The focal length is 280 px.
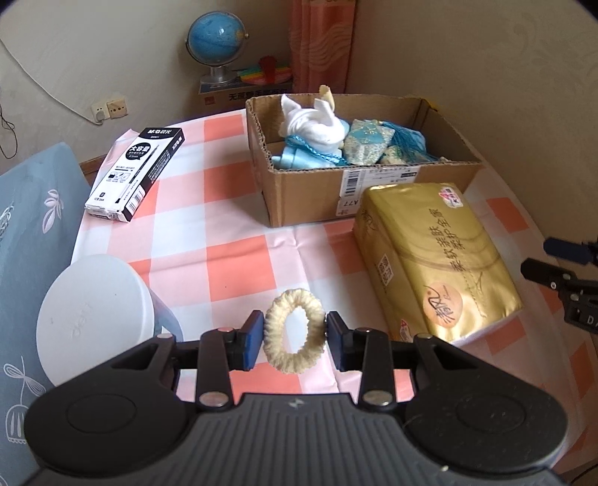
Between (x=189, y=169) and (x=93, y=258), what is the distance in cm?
18.6

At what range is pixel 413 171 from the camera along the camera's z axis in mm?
227

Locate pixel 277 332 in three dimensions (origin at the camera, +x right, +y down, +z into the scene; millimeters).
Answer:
(-10, 43, 144)

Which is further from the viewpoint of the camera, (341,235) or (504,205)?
(504,205)

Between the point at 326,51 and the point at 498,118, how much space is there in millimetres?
543

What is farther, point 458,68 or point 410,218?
point 458,68

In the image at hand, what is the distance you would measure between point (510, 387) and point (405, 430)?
3.5cm

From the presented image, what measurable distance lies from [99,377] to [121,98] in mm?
1295

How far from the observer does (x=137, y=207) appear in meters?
0.28

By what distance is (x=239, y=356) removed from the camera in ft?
0.32

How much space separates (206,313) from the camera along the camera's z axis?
213 millimetres

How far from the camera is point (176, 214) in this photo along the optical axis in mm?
272

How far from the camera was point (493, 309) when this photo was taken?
0.15 metres

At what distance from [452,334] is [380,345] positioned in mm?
90

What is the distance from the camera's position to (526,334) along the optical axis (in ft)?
0.65

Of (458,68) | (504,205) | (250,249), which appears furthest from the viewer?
(458,68)

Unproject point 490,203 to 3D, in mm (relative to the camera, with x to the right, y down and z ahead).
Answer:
(255, -63, 295)

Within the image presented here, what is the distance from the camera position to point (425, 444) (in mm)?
42

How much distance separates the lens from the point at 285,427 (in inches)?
2.02

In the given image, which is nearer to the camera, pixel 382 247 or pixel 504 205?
pixel 382 247

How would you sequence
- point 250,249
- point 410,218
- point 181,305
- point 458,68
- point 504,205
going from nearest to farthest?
point 410,218
point 181,305
point 250,249
point 504,205
point 458,68

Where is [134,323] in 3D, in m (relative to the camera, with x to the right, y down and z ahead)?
(-0.092, 0.041, 0.136)

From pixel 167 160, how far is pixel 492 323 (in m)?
0.38
